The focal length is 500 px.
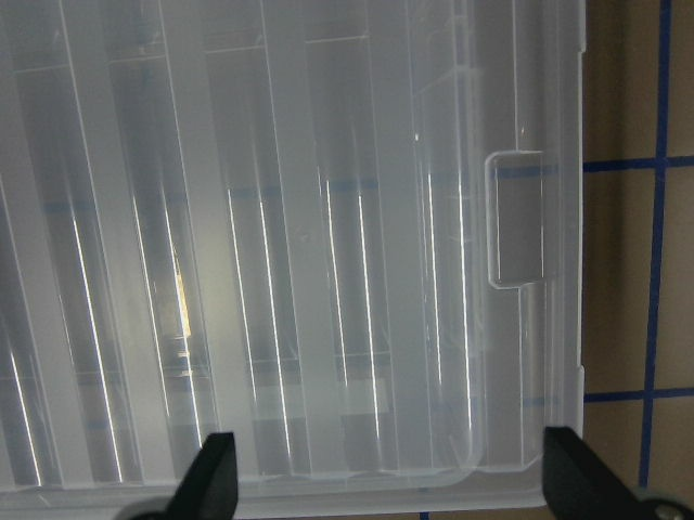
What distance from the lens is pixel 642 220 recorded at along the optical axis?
1.598 feet

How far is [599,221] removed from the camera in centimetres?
48.8

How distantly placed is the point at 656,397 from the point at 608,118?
0.291 meters

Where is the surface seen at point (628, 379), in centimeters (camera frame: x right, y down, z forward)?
(28.8, 12.4, 51.9)

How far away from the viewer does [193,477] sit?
12.0 cm

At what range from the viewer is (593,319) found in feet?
1.665

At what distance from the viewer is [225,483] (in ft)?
0.436

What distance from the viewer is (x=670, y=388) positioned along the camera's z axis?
520 mm

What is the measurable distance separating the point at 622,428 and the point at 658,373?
6.9cm

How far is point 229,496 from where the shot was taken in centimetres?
13.9

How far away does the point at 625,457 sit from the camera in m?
0.537

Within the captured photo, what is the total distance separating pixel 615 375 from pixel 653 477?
130mm

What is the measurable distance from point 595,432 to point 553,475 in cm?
46.0

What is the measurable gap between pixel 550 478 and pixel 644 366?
45.1 cm

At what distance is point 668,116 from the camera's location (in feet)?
1.534

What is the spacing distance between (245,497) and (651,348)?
419mm

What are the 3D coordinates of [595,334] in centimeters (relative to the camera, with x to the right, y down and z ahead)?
(25.0, 7.5, 51.1)

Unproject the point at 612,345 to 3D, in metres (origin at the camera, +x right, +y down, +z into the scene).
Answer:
(0.267, 0.087, 0.513)
